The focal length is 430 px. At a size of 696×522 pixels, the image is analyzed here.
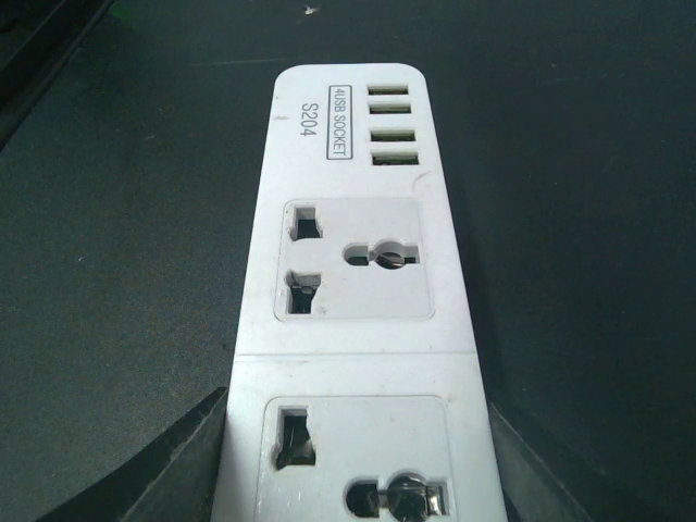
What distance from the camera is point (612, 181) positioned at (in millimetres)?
152

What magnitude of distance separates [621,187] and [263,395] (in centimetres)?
14.2

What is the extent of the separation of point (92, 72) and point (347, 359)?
0.194 m

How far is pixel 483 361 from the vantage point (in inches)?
4.54

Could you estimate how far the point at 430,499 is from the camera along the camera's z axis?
7.5 centimetres

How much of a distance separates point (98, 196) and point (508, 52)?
0.187m

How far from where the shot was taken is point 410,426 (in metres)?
0.079

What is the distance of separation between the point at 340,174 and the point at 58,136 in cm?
13.1

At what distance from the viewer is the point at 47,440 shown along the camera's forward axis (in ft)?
0.342

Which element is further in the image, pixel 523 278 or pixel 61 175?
pixel 61 175

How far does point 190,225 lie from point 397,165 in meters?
0.073

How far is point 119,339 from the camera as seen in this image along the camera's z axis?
120mm

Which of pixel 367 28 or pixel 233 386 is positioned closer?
pixel 233 386

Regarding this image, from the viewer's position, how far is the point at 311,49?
0.666 feet

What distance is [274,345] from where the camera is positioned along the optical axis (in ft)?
0.292

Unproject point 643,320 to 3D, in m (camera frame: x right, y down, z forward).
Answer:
(0.085, 0.016, 0.121)

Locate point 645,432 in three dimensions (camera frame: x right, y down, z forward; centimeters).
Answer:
(7.4, 4.1, 10.4)

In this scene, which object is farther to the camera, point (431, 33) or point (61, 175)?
point (431, 33)

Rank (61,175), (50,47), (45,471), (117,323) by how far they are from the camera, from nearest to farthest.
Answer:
(45,471) < (117,323) < (61,175) < (50,47)

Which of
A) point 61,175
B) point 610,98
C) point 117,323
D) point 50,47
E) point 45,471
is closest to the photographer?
point 45,471

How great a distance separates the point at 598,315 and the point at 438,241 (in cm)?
5.8

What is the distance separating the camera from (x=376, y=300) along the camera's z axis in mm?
94

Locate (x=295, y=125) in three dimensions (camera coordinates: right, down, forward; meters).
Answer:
(-0.015, -0.041, 0.126)
